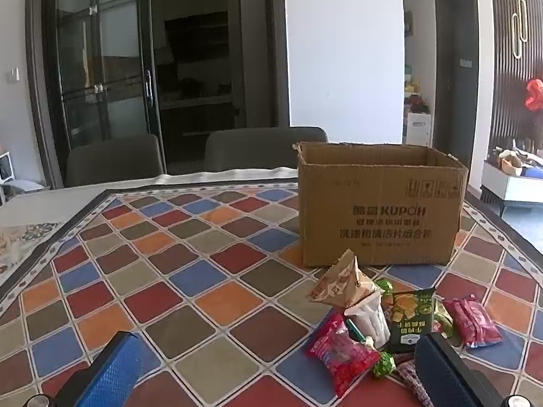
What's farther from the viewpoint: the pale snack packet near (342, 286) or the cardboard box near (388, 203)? The cardboard box.
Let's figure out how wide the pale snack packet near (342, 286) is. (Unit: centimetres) 5.1 cm.
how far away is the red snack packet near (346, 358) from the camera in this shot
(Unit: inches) 11.1 in.
